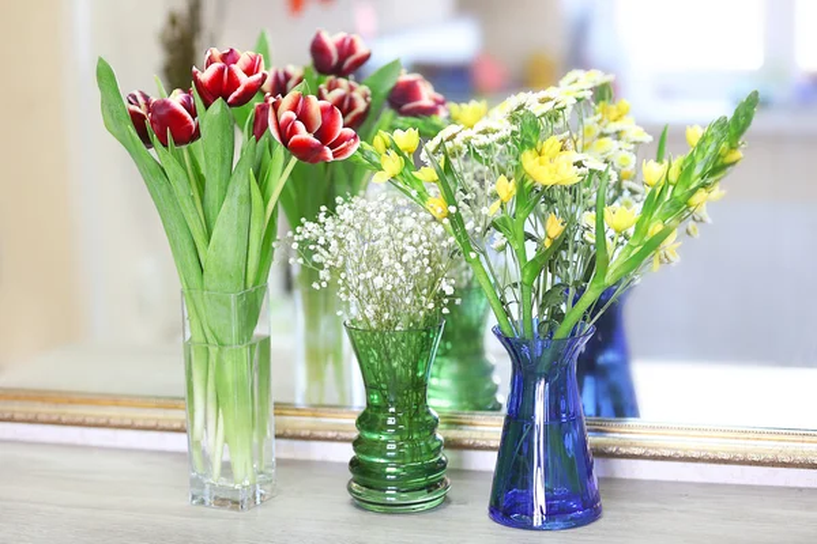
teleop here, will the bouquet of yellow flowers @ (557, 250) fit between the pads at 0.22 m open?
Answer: No.
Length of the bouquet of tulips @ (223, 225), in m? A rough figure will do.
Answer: 0.4
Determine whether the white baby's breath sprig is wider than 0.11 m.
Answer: Yes.
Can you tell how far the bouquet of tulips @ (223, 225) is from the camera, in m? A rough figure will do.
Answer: 1.6
